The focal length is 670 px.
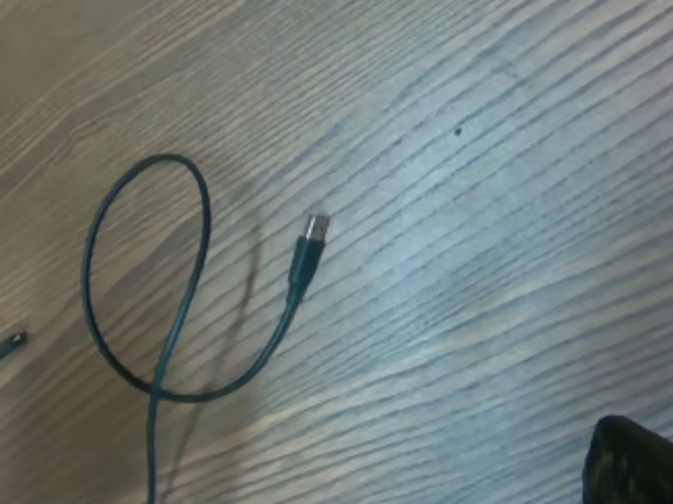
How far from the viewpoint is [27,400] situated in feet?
1.380

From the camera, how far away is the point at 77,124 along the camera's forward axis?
40.6 cm

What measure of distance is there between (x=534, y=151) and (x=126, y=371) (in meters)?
0.262

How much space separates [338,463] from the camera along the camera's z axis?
0.365 m

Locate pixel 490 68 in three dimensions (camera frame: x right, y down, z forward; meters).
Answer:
(0.076, -0.092, 0.337)

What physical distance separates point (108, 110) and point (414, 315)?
8.77 inches

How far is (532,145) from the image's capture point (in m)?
0.333

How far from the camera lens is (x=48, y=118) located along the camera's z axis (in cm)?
41.2

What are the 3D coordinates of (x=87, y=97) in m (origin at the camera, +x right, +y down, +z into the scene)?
(-0.157, -0.097, 0.403)

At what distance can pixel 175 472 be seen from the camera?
1.285ft

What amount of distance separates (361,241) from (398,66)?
0.308 ft

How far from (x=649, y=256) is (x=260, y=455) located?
22.3cm

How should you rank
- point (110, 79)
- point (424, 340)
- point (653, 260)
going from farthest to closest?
point (110, 79) → point (424, 340) → point (653, 260)

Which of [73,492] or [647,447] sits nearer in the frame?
[647,447]

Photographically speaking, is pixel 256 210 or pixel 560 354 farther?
pixel 256 210

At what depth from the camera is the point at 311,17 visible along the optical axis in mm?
361

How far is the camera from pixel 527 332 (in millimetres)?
337

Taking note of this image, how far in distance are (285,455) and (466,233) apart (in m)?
0.155

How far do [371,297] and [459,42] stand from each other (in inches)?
5.45

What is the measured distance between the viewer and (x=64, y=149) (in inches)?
16.08

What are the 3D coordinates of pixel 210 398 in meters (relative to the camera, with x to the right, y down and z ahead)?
(-0.073, 0.083, 0.385)

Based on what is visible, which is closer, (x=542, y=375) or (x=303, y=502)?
(x=542, y=375)

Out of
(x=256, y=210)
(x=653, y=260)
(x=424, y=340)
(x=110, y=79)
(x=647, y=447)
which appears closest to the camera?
(x=647, y=447)
